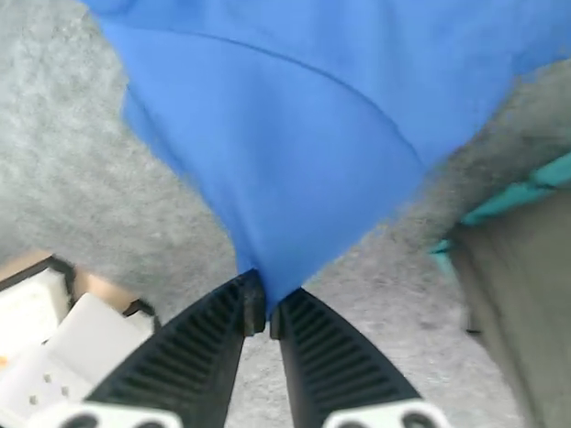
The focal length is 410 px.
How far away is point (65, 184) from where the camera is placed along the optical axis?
0.220 meters

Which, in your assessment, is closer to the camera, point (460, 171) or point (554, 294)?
point (554, 294)

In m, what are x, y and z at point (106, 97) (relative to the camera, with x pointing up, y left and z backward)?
(0.056, 0.086, -0.201)

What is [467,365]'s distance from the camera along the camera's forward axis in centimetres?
26.6

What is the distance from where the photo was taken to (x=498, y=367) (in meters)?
0.190

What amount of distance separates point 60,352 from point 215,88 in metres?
0.145

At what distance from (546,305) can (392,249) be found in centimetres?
7.9

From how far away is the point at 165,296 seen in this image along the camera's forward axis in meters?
0.246

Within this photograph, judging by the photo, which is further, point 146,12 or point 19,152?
point 19,152

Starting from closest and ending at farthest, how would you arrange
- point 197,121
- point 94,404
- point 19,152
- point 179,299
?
1. point 94,404
2. point 197,121
3. point 19,152
4. point 179,299

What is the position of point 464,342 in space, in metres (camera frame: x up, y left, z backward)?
(-0.081, -0.113, -0.259)

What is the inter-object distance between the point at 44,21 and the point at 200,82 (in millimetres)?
80

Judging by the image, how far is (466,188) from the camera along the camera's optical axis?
217 millimetres

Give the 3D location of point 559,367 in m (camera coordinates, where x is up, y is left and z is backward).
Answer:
(-0.069, -0.124, -0.184)

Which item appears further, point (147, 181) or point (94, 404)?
point (147, 181)

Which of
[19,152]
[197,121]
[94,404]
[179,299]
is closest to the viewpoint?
[94,404]

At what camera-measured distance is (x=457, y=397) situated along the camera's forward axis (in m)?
0.278

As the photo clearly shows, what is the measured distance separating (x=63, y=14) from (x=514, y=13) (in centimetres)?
19.6

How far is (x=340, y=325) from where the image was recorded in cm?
10.6

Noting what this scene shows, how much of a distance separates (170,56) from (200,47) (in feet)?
0.043

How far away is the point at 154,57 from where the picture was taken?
17.5 cm

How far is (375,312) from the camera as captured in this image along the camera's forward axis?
250mm

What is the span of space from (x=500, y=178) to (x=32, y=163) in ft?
0.793
